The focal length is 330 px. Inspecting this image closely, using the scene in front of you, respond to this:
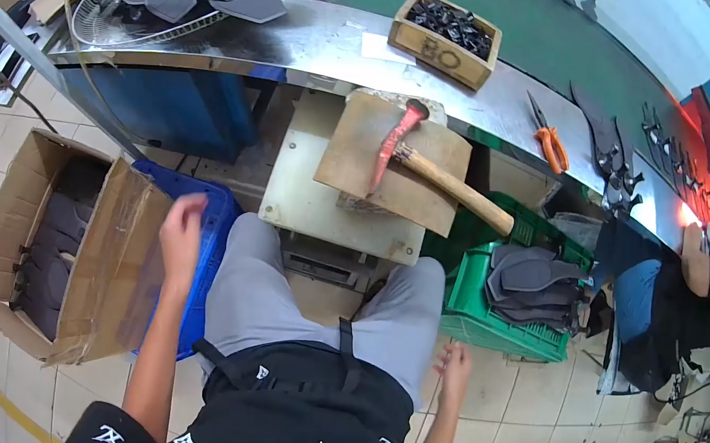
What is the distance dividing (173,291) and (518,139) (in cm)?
60.8

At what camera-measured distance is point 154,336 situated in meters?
0.351

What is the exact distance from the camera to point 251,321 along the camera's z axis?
493 mm

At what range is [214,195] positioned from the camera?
0.891m

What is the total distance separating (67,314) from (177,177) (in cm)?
59.8

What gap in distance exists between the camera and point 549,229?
0.739 m

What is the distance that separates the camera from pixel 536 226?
73.3 cm

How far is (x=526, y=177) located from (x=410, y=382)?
137.5 centimetres

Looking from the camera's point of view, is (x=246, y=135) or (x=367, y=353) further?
(x=246, y=135)

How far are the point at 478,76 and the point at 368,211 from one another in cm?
30.3

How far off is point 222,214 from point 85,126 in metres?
1.072

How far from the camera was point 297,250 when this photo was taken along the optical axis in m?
1.062

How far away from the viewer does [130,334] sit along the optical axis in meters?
0.662

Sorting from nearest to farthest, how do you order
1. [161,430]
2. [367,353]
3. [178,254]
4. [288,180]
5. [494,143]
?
[161,430]
[178,254]
[367,353]
[288,180]
[494,143]

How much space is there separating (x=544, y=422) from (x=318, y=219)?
60.85 inches

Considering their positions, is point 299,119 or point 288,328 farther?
point 299,119

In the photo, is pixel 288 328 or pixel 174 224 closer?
pixel 174 224

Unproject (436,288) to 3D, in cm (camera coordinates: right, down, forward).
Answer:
(17.6, 14.0, 67.5)

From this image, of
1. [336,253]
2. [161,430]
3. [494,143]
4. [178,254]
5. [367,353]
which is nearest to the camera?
[161,430]

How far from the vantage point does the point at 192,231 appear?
44.4cm

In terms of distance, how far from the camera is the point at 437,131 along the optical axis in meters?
0.445

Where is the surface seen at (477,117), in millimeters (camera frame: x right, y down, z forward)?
(213, -178, 512)

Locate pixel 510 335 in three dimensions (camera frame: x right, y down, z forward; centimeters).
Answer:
(37.2, 25.1, 66.6)
